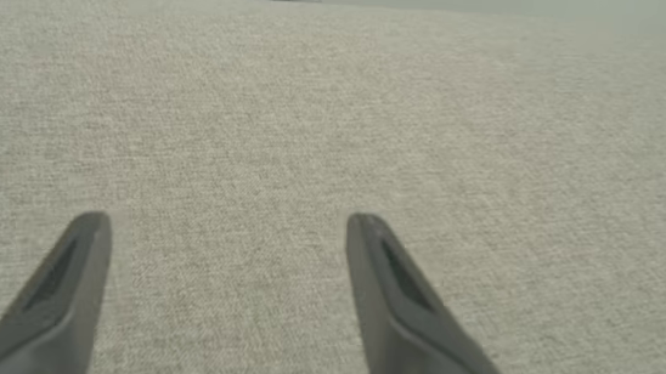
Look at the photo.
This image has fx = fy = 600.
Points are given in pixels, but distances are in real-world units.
**Question:** dist pixel (389, 61) to pixel (653, 266)? Reply in plain English.
**Answer:** My estimate is 0.143 m.

**Question:** dist pixel (631, 316) to pixel (124, 148)? Reply in plain English.
**Answer:** My estimate is 0.169 m.

**Question:** dist pixel (513, 173) to pixel (270, 362)? Reply in plain English.
**Answer:** My estimate is 0.139 m.

**Question:** Ranking pixel (389, 61) and pixel (258, 192) by distance from the camera, which comes out farther? Reply in plain English.
**Answer:** Probably pixel (389, 61).

**Question:** How far away does pixel (270, 362) sit from the point where this was shot? Reply in plain English.
**Answer:** That's 0.147 m.

**Question:** Pixel (513, 173) is how far from the camera? Reply in plain English.
**Answer:** It's roughly 0.247 m from the lens.

**Question:** Which is closer to where the photo was taken from, pixel (124, 148) or pixel (653, 266)? Reply in plain English.
**Answer:** That would be pixel (124, 148).

